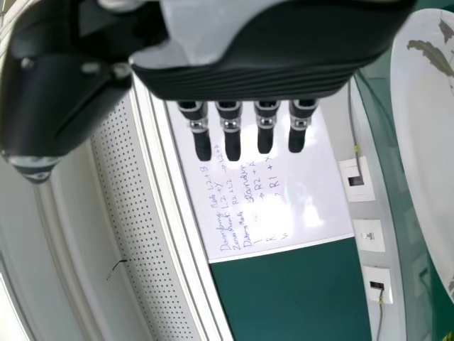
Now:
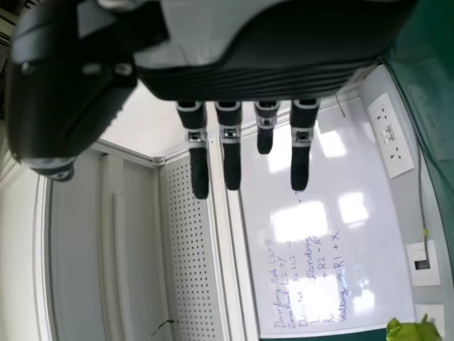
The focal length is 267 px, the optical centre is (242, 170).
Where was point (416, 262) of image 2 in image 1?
[349, 178]
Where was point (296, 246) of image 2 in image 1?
[231, 170]
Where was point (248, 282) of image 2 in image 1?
[190, 210]
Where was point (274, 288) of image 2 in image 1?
[215, 212]
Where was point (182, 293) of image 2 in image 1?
[129, 230]
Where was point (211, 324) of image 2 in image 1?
[161, 256]
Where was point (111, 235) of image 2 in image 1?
[47, 187]
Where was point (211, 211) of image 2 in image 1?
[143, 145]
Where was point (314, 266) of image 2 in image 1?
[251, 187]
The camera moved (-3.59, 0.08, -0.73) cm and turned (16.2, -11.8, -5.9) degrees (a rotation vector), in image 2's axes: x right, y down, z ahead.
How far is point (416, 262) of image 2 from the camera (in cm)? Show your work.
Same point in image 1: (349, 178)
Lens distortion: too large to triangulate
Depth ≈ 49.1 cm
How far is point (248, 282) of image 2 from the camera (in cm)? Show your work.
Same point in image 1: (190, 210)
Lens distortion: too large to triangulate
Depth ≈ 68.0 cm
